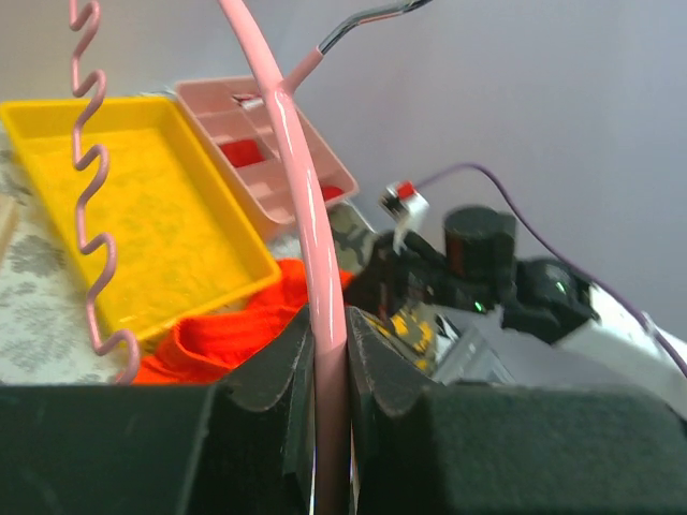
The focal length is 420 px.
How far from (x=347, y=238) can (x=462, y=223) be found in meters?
0.383

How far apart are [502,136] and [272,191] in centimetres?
42.2

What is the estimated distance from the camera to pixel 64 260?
0.547 metres

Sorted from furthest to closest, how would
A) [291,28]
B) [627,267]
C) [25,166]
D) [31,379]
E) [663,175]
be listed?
1. [291,28]
2. [627,267]
3. [663,175]
4. [25,166]
5. [31,379]

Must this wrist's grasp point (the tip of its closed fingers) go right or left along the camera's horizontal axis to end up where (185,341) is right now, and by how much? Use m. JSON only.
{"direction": "left", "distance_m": 0.172}

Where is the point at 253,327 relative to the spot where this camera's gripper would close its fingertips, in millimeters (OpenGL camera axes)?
(-103, -67, -391)

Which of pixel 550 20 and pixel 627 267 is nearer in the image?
pixel 550 20

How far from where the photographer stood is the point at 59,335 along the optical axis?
0.501m

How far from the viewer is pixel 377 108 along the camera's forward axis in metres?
0.838

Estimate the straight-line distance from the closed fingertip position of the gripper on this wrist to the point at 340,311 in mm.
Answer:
38

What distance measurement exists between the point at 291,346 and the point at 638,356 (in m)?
0.460

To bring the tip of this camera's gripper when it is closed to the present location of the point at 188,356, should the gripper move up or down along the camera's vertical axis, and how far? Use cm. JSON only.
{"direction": "down", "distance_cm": 9.1}

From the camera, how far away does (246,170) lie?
718 millimetres

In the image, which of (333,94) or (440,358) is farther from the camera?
(333,94)

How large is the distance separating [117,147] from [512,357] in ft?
2.800

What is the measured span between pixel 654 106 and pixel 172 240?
722 mm

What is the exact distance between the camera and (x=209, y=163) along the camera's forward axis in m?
0.679

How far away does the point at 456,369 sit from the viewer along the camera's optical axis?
826mm

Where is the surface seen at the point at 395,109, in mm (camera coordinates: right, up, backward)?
(118, 295, -817)

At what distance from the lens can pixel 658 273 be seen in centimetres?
65.7

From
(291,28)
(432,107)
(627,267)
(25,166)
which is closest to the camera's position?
(25,166)

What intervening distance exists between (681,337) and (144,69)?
3.300 ft

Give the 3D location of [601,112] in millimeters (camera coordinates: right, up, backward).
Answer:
(397, 223, -620)

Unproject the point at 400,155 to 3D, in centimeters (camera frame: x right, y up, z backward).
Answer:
(13.2, 21.4, -84.7)

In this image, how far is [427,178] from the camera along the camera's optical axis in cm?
82.9

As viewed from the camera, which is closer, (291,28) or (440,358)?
(440,358)

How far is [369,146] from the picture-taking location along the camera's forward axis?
0.881 metres
